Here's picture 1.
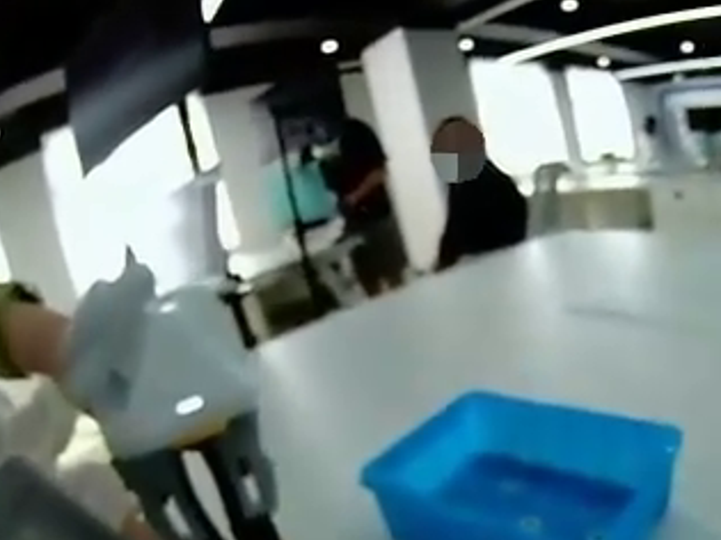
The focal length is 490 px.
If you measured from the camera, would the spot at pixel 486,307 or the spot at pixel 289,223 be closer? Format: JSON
{"estimate": "spot at pixel 486,307"}
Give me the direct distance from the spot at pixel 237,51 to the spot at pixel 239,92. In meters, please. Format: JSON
{"estimate_m": 0.40}
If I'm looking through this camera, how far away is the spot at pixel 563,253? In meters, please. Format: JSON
{"estimate_m": 1.03}
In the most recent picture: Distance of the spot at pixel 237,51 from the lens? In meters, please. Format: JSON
{"estimate_m": 4.04}
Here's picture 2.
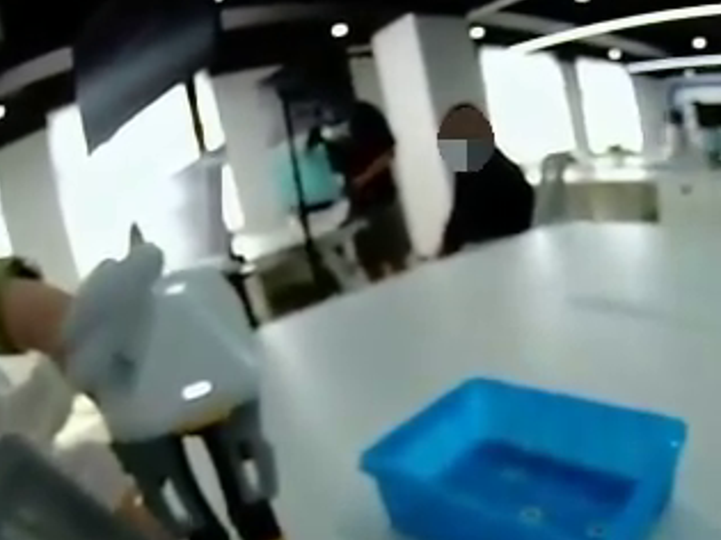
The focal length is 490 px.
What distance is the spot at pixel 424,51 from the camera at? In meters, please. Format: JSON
{"estimate_m": 3.85}
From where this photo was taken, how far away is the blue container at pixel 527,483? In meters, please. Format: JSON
{"estimate_m": 0.28}
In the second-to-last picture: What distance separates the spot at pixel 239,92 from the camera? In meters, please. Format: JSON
{"estimate_m": 4.16}
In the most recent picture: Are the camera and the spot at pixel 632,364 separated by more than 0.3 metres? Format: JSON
{"estimate": true}
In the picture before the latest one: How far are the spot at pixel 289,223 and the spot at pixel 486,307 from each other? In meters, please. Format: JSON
{"estimate_m": 1.58}
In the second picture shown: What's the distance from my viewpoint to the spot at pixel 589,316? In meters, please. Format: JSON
{"estimate_m": 0.56}
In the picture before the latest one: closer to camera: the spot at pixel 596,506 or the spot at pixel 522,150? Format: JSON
{"estimate": "spot at pixel 596,506"}
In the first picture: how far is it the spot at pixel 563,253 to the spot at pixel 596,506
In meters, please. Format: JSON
{"estimate_m": 0.87}
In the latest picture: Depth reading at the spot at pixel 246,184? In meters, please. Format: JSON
{"estimate_m": 4.20}
